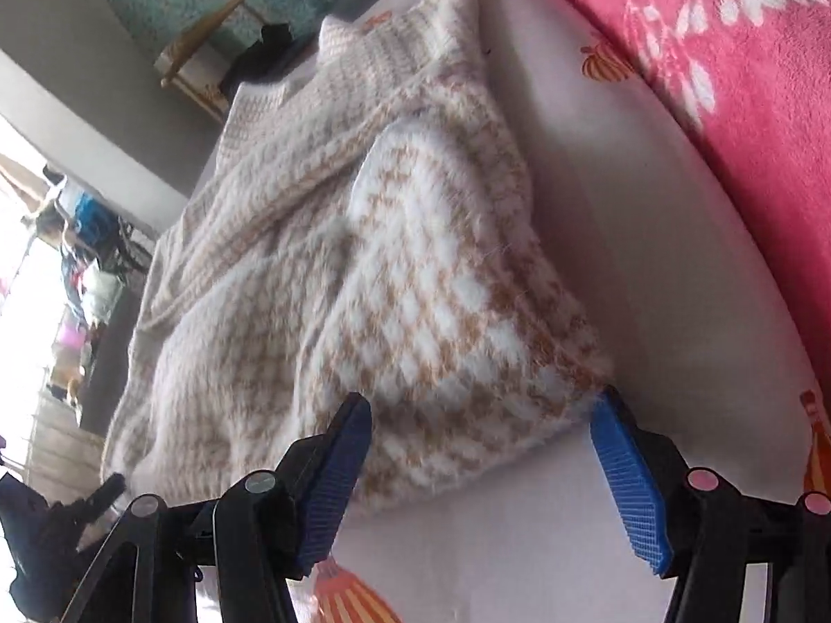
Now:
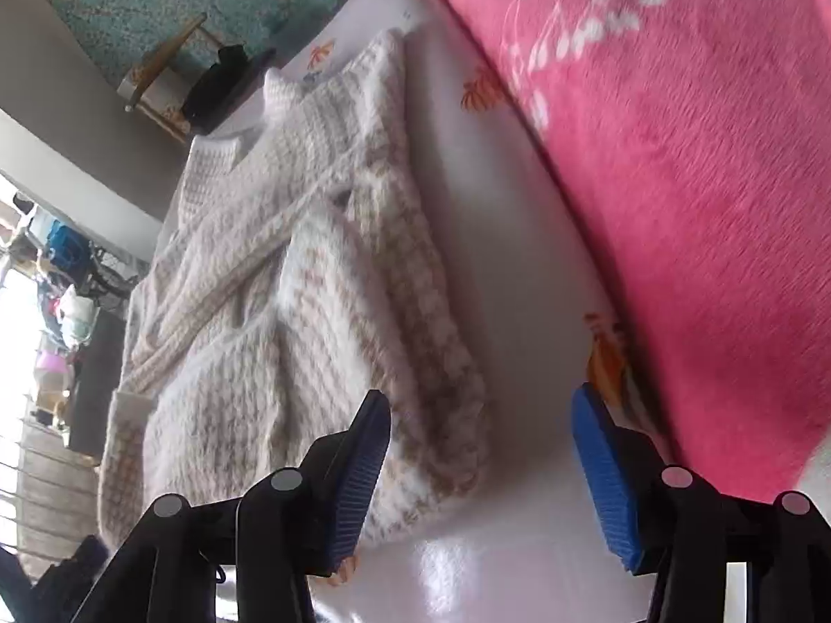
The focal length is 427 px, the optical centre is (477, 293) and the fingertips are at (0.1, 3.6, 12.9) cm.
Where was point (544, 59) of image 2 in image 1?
[703, 23]
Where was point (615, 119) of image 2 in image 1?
out of view
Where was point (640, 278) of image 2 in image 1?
out of view
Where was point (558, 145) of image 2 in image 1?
[736, 135]
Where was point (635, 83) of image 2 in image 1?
out of view
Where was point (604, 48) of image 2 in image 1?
[794, 18]
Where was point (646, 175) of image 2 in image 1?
out of view
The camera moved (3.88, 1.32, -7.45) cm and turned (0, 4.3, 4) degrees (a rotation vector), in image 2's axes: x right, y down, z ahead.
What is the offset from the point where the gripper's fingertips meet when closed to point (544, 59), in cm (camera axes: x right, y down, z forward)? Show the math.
In image 1: (703, 23)
Lens distortion: too large to triangulate
Estimated depth ≈ 21.6 cm
Right of the camera ≈ 3.8 cm
Down from the camera ≈ -13.4 cm
From the fingertips = (right, down, depth) - fingertips = (3.8, -13.4, 21.6) - (0.1, 3.6, 12.9) = (3.7, -17.0, 8.7) cm
If I closed now, would that point be between the fingertips? no
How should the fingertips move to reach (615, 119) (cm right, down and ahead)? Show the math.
In image 1: out of view, so can't triangulate
Estimated depth ≈ 17.0 cm
Right of the camera ≈ 6.0 cm
Down from the camera ≈ -7.7 cm
From the fingertips = (right, down, depth) - fingertips = (6.0, -7.7, 17.0) - (0.1, 3.6, 12.9) = (5.9, -11.3, 4.1) cm
If I closed now, would that point be between the fingertips? no
